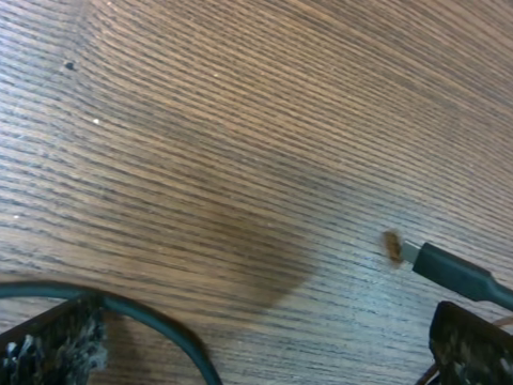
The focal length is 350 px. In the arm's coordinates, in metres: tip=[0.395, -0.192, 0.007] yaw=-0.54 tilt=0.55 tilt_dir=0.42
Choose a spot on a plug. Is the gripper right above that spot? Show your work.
Plug: pixel (453, 272)
Going straight down, the gripper lands at: (247, 295)
Error right in the picture ≈ 0.067 m
Error up in the picture ≈ 0.006 m
Picture right, in the arm's axes = (cos(yaw), sin(yaw)) = (cos(-0.54), sin(-0.54)) = (0.858, -0.514)
Picture up, in the arm's axes = (-sin(yaw), cos(yaw)) = (0.514, 0.858)
Move = error right × picture right + error up × picture up = 0.067 × (0.858, -0.514) + 0.006 × (0.514, 0.858) = (0.061, -0.029) m
Target = tip + move = (0.395, -0.192) + (0.061, -0.029) = (0.456, -0.221) m
Distance to move = √(0.061² + (-0.029)²) = 0.068 m
Lined up (within 0.02 m)? 0.068 ≥ 0.02, so no
